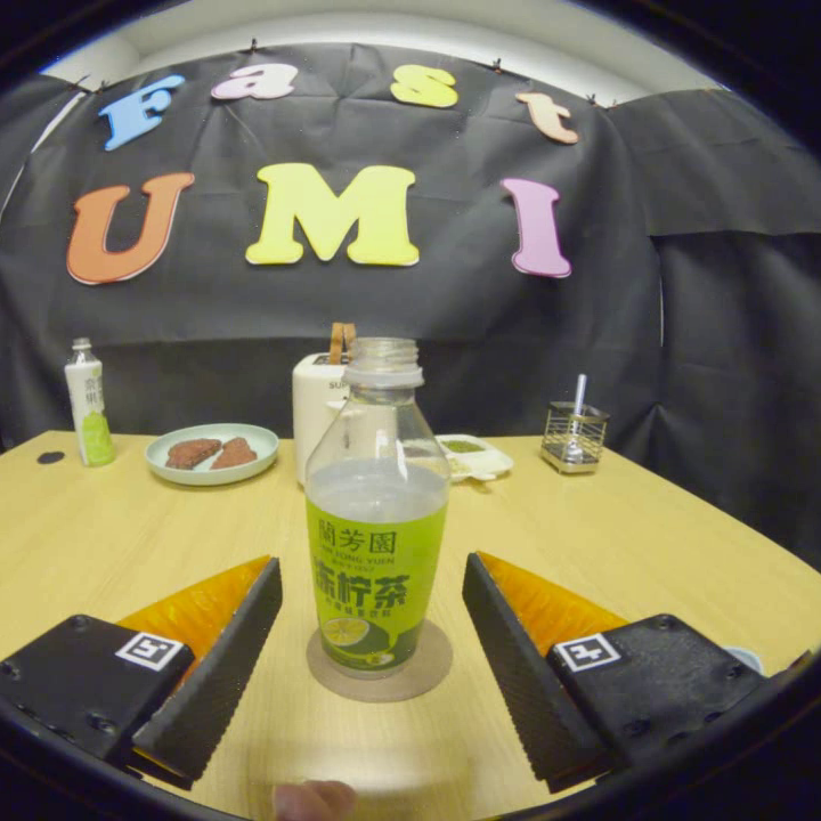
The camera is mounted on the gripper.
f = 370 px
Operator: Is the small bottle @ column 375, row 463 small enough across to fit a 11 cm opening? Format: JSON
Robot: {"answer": true}
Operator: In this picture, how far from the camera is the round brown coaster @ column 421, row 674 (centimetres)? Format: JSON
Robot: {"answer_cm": 16.8}
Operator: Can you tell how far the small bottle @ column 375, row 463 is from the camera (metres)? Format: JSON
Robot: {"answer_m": 0.132}
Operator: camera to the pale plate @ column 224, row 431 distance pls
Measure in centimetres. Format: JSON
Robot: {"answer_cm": 55.7}
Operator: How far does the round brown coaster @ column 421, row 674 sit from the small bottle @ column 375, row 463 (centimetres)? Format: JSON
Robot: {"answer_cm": 16.8}
